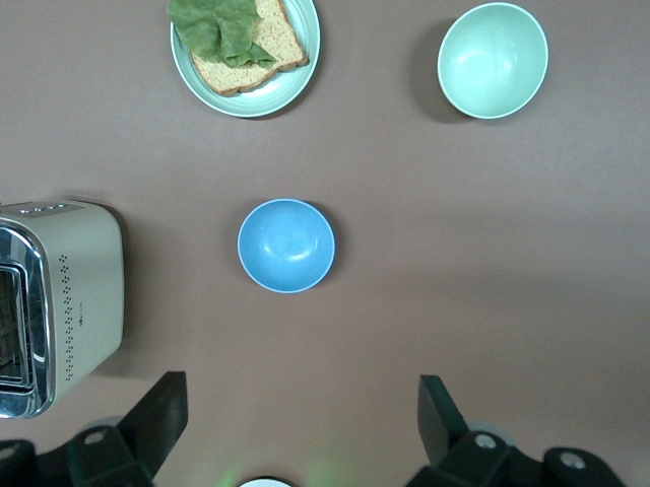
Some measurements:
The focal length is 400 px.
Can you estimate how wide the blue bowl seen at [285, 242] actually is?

0.137 meters

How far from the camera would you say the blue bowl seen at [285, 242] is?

0.593 meters

